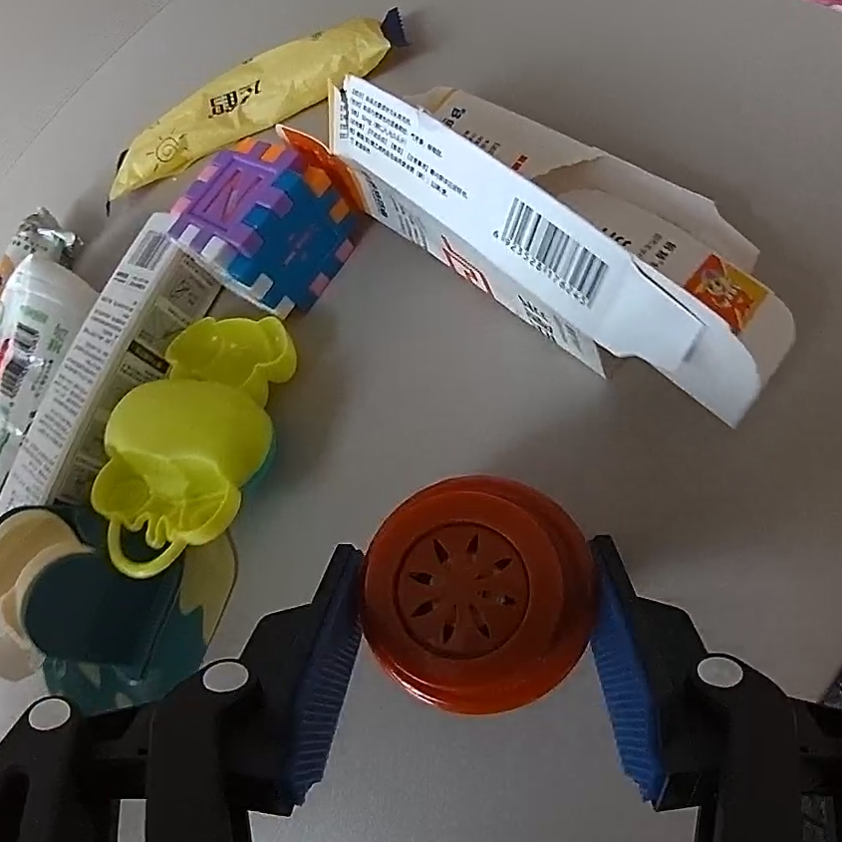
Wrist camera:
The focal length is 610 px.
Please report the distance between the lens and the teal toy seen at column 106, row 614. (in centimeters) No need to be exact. 14 centimeters
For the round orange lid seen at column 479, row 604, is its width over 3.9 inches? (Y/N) N
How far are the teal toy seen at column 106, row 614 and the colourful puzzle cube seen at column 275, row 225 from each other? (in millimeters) 118 millimeters
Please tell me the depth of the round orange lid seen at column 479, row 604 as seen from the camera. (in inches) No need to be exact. 4 inches
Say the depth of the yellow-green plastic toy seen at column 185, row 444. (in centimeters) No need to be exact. 14 centimeters
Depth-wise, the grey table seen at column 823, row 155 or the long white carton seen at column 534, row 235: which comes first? the long white carton
